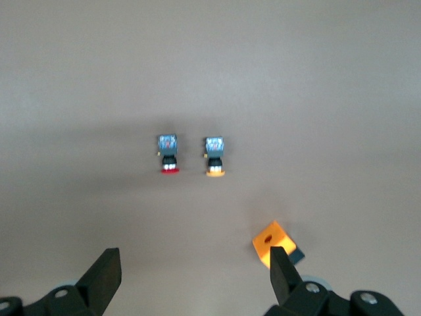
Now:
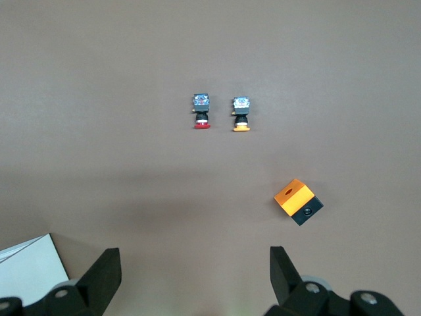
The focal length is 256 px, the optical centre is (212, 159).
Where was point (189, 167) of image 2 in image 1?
[157, 214]
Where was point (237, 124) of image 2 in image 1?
[211, 169]
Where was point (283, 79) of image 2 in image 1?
[261, 114]
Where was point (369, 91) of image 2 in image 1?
[353, 125]
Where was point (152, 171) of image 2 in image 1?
[115, 220]
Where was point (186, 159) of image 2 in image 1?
[153, 206]
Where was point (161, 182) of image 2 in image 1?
[126, 232]
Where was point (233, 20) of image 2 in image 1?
[203, 46]
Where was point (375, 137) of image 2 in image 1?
[357, 174]
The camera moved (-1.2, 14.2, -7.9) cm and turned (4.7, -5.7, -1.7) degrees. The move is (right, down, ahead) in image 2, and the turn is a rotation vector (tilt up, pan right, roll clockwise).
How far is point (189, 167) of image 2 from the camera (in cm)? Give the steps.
Same point in image 1: (157, 214)
Lens distortion: small
Without the rotation = (157, 214) rotated by (-4.7, 5.7, 1.7) degrees = (180, 234)
Shift in y = 234 - 167 = 67 px
Pixels from centre = 234 - 159 = 75 px
Depth = (focal length × move down - pixels from centre × move ahead) / shift = (256 × 14.2 - 75 × (-7.9)) / 67 = (3635.2 - (-592.5)) / 67 = 4227.7 / 67 = 63.1 cm
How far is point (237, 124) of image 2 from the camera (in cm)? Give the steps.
Same point in image 1: (211, 169)
Lens distortion: small
Without the rotation = (211, 169) rotated by (-4.7, 5.7, 1.7) degrees = (236, 191)
Shift in y = 191 - 124 = 67 px
Pixels from centre = 191 - 159 = 32 px
Depth = (focal length × move down - pixels from centre × move ahead) / shift = (256 × 14.2 - 32 × (-7.9)) / 67 = (3635.2 - (-252.8)) / 67 = 3888 / 67 = 58.0 cm
